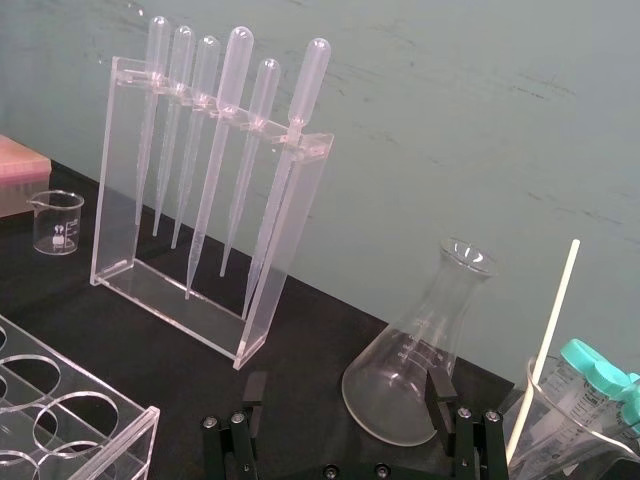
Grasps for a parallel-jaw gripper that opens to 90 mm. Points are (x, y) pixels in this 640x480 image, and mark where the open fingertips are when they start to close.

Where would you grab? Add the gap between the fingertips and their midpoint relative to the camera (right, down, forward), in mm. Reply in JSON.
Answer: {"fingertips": [[14, 226], [94, 229]], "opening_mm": 62, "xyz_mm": [-247, -17, 361]}

